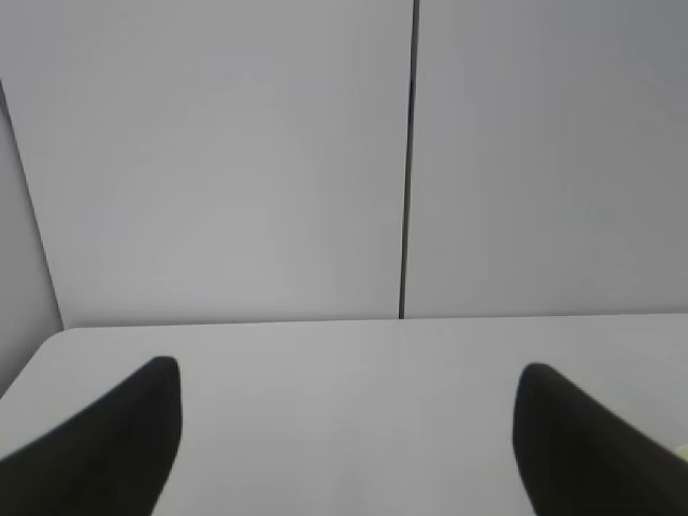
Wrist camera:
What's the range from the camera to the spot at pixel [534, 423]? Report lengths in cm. 10.8 cm.
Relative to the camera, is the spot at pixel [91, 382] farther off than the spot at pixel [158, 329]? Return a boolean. False
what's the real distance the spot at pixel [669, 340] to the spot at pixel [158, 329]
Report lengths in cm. 56.5 cm.
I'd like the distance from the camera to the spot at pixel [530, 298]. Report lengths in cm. 61.9 cm.
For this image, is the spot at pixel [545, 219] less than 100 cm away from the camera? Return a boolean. True
